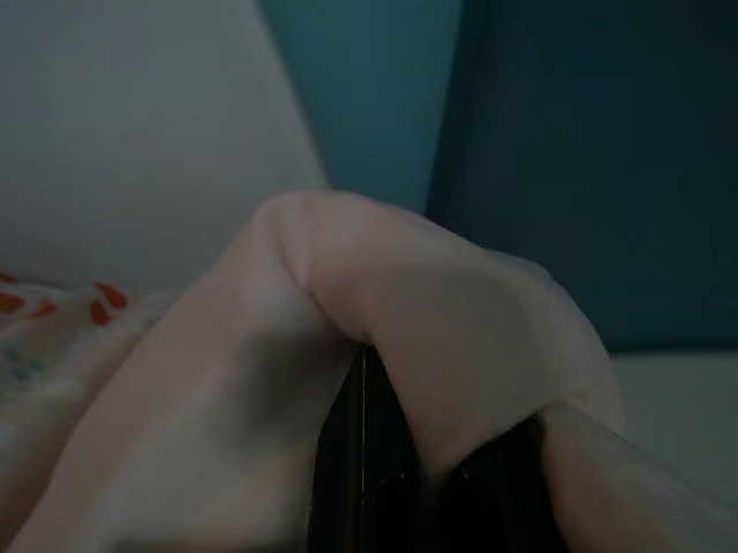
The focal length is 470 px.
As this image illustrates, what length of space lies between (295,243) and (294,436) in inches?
1.75

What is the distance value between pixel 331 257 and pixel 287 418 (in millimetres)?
36

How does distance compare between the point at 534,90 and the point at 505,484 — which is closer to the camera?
the point at 505,484

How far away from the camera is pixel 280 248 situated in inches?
4.32

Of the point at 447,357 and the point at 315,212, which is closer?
the point at 447,357

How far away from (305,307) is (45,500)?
0.210ft

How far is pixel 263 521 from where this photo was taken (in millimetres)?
77

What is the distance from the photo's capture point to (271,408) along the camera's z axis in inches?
3.49

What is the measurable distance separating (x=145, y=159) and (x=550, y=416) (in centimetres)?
35.8

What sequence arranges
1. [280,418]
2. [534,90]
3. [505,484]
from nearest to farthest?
[505,484] → [280,418] → [534,90]

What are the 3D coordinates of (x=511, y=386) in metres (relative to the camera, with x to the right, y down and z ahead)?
(0.021, 0.017, 0.070)

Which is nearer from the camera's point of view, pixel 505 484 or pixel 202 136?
pixel 505 484

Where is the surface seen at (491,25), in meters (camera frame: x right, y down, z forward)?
(0.080, -0.161, 0.306)

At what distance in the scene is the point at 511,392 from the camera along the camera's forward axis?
0.226 ft

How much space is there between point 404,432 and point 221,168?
33.4 centimetres

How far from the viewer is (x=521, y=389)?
69mm

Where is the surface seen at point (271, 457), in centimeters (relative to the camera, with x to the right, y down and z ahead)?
(-1.7, 3.3, 8.3)

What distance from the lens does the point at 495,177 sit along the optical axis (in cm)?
38.6

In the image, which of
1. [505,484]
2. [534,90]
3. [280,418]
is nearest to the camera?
[505,484]

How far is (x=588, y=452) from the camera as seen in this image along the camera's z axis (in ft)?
0.21

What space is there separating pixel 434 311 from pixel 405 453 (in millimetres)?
26

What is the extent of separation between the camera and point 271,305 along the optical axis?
99mm

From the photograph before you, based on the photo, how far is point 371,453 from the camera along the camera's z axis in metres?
0.07
